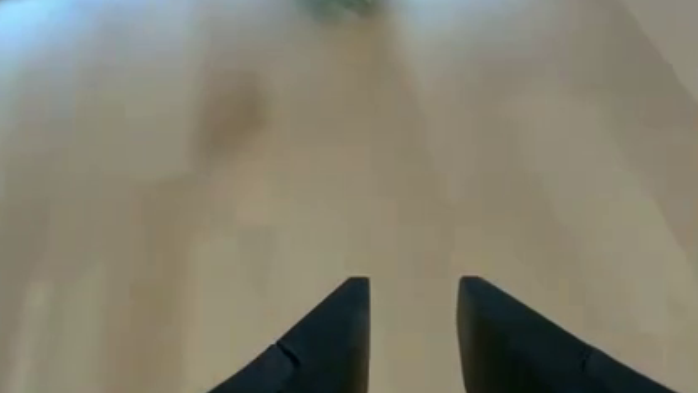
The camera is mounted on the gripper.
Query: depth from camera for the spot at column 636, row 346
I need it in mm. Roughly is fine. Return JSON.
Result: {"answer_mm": 226}
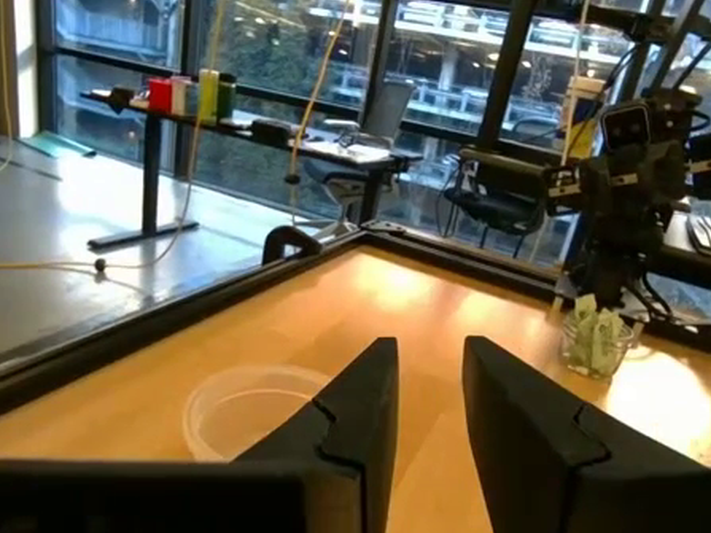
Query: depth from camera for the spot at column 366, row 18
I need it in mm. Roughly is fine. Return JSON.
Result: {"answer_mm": 3495}
